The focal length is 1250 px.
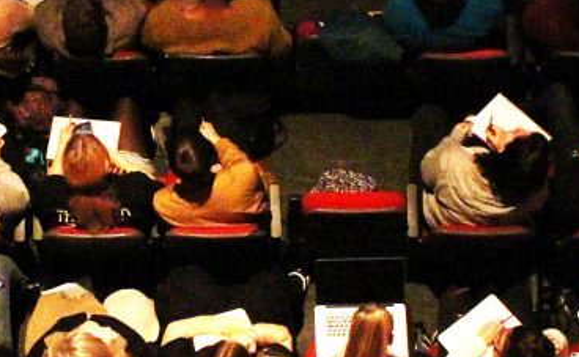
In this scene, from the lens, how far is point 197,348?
489 centimetres

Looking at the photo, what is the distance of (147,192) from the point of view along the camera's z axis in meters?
5.12

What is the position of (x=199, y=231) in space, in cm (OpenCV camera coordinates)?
(-36, 21, 497)

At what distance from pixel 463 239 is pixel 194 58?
1.38 metres

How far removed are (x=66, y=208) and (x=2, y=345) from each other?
62 centimetres

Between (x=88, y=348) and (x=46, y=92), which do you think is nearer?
(x=88, y=348)

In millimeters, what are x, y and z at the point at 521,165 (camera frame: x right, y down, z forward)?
(895, -47, 4947)

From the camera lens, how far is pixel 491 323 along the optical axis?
16.6 ft

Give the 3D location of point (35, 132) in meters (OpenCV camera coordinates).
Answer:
(-1.15, -0.21, 5.62)

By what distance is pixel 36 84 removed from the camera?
18.5ft

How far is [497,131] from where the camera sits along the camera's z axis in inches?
212

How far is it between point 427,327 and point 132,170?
1451 millimetres

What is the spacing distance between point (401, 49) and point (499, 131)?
580 millimetres

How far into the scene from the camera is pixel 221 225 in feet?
16.5

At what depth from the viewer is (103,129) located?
5.53m

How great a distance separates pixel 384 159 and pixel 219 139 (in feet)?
3.13

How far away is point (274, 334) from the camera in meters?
4.91

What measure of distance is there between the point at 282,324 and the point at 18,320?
1.17 meters

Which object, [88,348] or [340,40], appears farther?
[340,40]

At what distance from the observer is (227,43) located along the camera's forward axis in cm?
546
